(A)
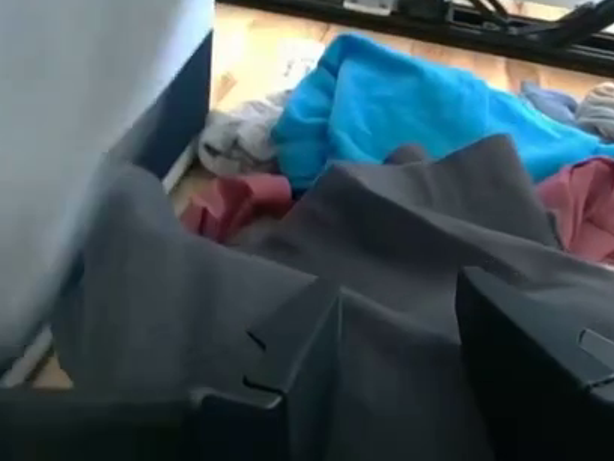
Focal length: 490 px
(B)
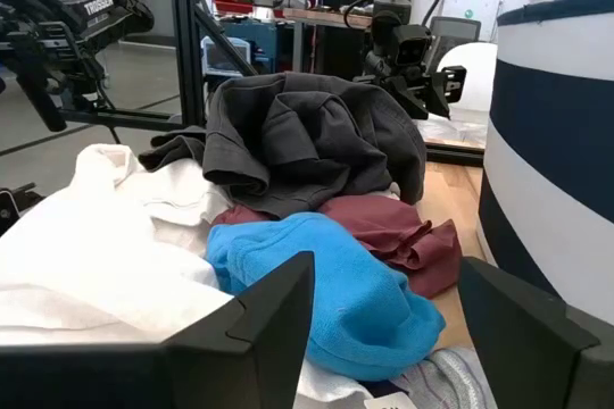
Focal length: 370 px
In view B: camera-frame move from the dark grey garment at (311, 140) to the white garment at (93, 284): 12.5 cm left, 13.1 cm down and 18.9 cm back
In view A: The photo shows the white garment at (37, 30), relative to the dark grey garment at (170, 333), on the left.
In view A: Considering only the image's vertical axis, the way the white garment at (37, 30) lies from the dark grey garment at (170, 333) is up.
